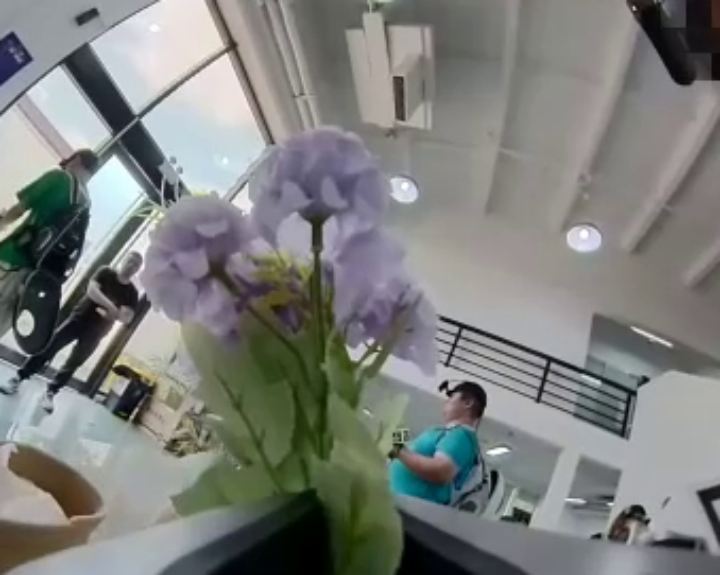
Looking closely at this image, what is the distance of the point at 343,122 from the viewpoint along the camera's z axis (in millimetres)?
5621

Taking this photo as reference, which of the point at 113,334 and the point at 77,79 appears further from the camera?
the point at 113,334

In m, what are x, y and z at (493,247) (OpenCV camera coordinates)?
(2.530, -0.798, 5.981)

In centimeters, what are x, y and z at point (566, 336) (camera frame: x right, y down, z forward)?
(352.8, 74.3, 502.0)

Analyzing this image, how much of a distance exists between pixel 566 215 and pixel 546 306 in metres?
1.715

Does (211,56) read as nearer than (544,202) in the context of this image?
Yes

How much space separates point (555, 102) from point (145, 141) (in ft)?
17.397

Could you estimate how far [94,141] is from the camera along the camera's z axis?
8.081 feet

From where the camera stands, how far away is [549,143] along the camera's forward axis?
4.623 metres

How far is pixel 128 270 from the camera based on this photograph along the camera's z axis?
249.0 centimetres

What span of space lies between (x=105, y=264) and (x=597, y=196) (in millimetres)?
7135

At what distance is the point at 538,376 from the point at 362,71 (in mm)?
5117

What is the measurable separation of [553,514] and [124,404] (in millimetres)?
5868

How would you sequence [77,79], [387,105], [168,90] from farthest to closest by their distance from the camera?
1. [387,105]
2. [168,90]
3. [77,79]

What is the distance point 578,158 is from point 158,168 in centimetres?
587.2

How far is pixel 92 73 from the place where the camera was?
215.2 cm

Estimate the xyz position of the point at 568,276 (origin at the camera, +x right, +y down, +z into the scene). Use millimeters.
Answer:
(3849, -281, 5528)

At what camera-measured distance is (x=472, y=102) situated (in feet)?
15.167

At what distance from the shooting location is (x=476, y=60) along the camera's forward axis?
4084mm

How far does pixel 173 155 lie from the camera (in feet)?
11.006

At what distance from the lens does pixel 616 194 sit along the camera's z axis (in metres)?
4.690

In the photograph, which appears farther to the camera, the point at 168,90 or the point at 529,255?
the point at 529,255

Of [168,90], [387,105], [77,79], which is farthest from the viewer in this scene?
[387,105]
